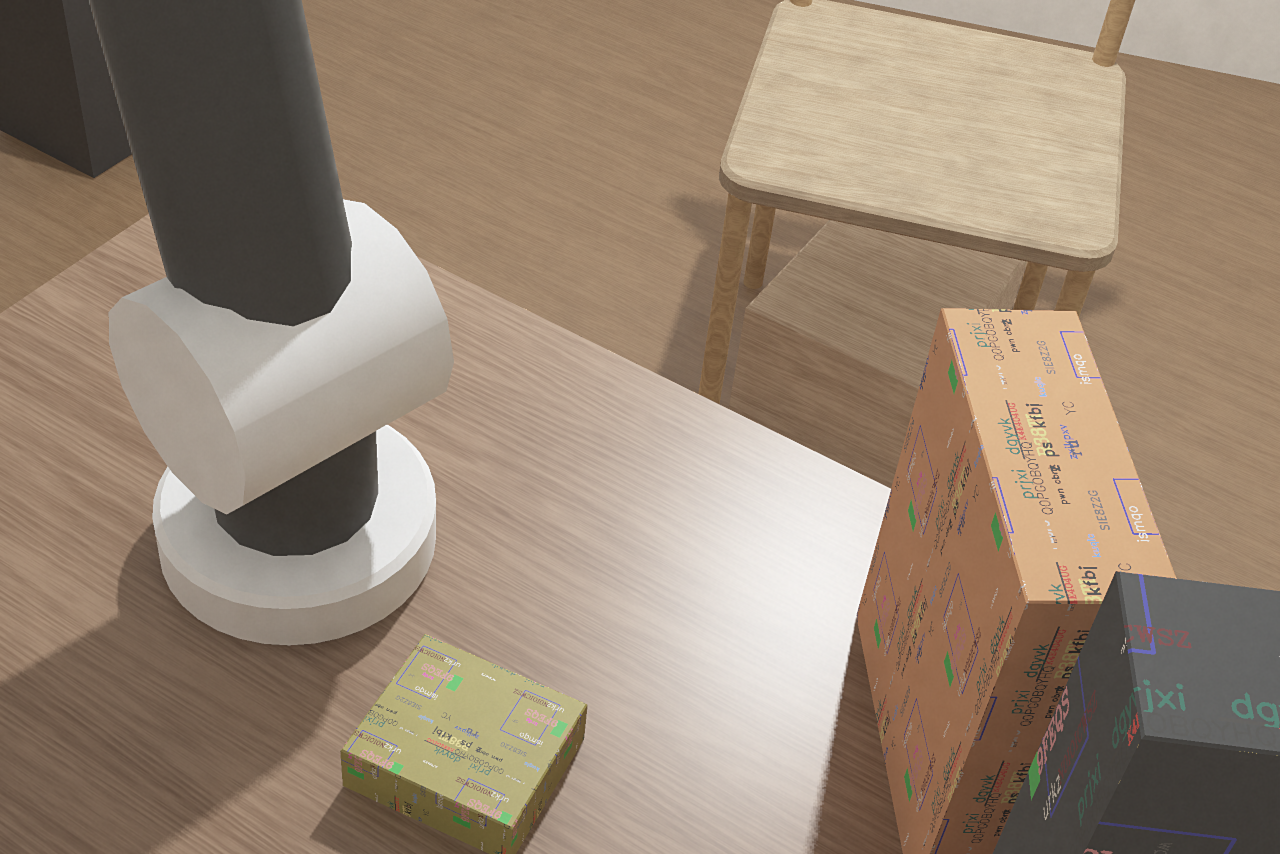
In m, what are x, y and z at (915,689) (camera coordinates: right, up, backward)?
(0.119, -0.114, -0.726)

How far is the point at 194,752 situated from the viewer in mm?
750

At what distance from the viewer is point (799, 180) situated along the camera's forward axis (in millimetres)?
1834

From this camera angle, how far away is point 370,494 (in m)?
0.801

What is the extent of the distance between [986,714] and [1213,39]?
2561mm

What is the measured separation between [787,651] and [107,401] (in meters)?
0.387

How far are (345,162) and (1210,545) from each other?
136.2 centimetres

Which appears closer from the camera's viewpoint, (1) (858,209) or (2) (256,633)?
(2) (256,633)

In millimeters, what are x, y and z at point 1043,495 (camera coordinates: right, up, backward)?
(150, -25, -622)

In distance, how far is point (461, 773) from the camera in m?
0.720

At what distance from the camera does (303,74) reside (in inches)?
26.20

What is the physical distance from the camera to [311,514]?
0.772m

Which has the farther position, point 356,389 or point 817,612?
point 817,612

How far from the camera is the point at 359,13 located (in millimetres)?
2851

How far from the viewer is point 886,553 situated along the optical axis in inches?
30.68

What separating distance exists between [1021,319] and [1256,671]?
28.1cm

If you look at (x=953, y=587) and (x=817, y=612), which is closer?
(x=953, y=587)
